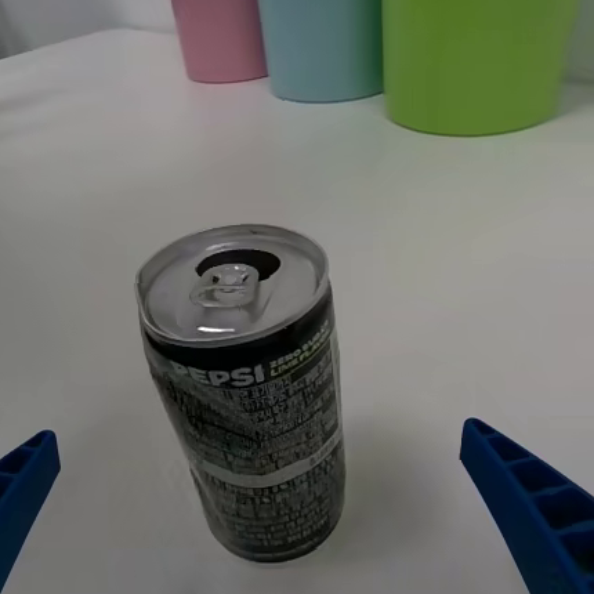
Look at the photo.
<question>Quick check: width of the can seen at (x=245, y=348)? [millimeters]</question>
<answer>49 mm.</answer>
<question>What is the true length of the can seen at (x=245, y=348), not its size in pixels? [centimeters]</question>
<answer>11.2 cm.</answer>
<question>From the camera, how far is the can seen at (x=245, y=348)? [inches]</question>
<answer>4.9 in.</answer>
